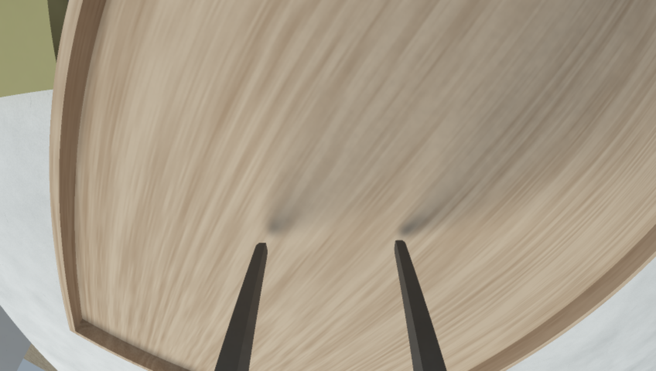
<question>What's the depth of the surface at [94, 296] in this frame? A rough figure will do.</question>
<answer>5 inches, roughly.</answer>
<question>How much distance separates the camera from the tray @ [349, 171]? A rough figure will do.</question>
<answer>4 inches, roughly.</answer>
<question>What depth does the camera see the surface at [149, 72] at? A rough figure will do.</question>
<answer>That's 3 inches.</answer>
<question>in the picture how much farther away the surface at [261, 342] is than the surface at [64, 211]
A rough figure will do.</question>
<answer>Just about 2 inches.</answer>
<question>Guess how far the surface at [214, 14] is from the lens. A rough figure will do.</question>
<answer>Approximately 3 inches.</answer>
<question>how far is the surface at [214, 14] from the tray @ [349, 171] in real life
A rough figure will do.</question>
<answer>Straight line: 2 inches.</answer>
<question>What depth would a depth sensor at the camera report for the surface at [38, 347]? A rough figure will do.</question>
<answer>Roughly 9 inches.</answer>
